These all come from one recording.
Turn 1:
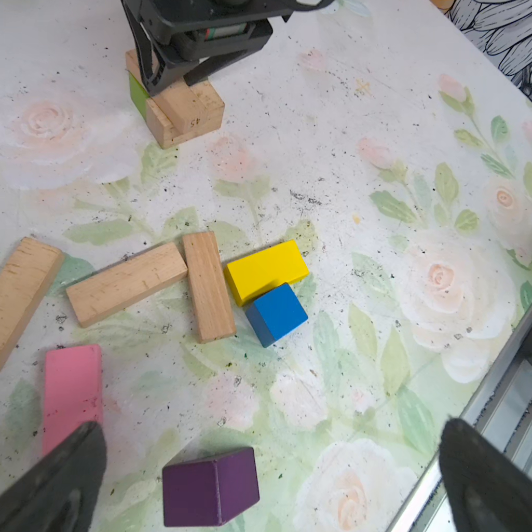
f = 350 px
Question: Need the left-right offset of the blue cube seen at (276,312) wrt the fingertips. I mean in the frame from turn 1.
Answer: 0.3 cm right.

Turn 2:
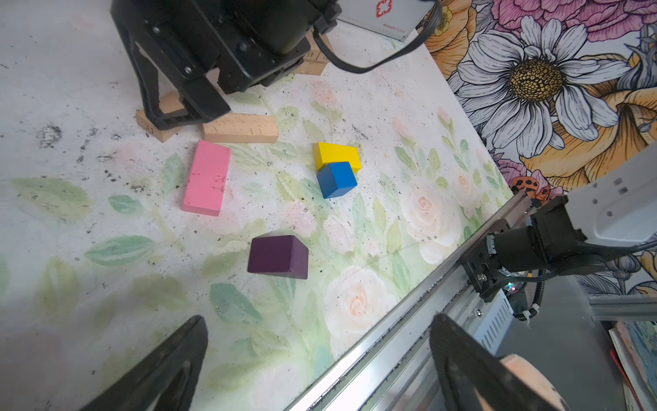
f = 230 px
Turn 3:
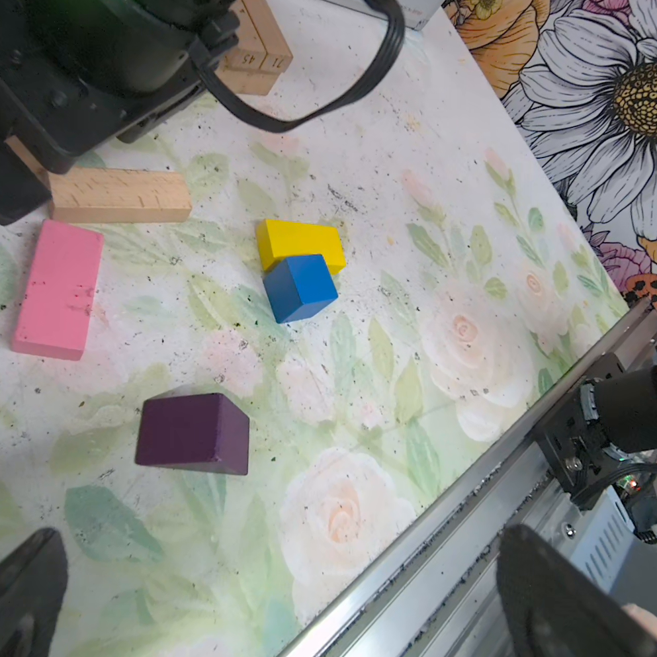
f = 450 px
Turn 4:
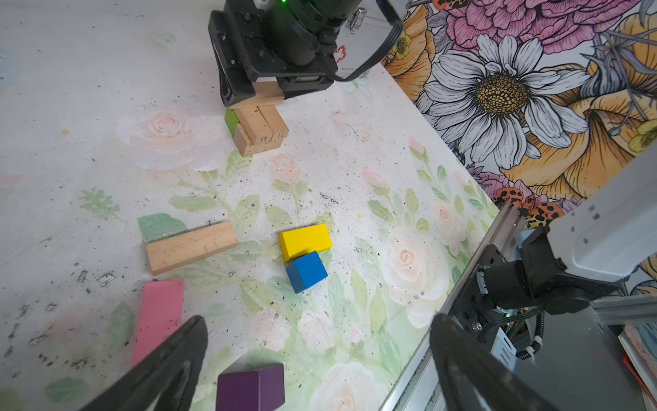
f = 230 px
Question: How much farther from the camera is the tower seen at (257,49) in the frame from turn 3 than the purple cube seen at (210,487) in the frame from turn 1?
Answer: 11.9 cm.

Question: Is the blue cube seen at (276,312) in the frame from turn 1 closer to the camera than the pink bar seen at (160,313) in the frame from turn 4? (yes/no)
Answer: No.

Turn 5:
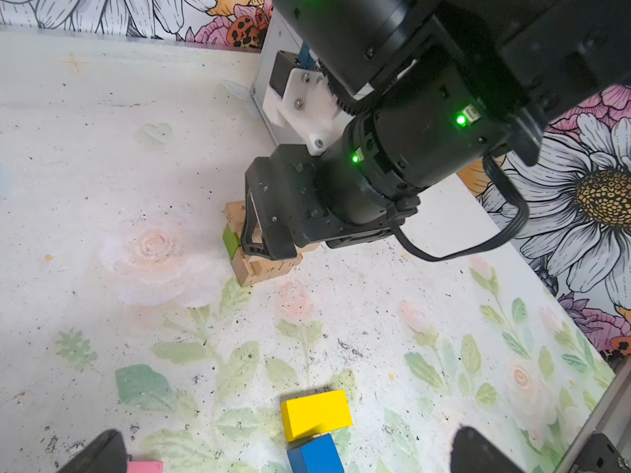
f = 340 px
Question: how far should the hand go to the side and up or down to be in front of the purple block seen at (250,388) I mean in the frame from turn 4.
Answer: 5.4 cm left; 12.0 cm down.

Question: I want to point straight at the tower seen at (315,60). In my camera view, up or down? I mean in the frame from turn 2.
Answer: Up.

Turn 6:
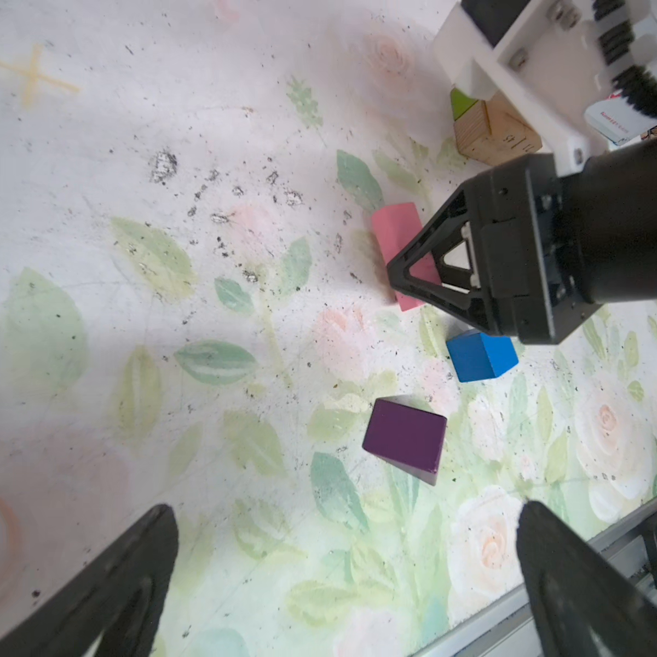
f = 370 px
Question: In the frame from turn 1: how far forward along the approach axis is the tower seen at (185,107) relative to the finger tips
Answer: 23.6 cm.

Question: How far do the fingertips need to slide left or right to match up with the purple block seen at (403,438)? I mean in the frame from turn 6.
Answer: 3.1 cm right.

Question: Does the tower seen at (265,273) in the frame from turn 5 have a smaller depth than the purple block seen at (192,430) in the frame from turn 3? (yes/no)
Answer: No.

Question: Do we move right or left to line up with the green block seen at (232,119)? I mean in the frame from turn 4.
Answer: Left.

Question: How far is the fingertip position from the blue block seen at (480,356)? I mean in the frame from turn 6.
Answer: 17.3 cm.

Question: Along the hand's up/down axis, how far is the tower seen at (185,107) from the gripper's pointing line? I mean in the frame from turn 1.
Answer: 5.2 cm up.

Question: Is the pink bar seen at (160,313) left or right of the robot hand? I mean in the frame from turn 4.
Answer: Left.

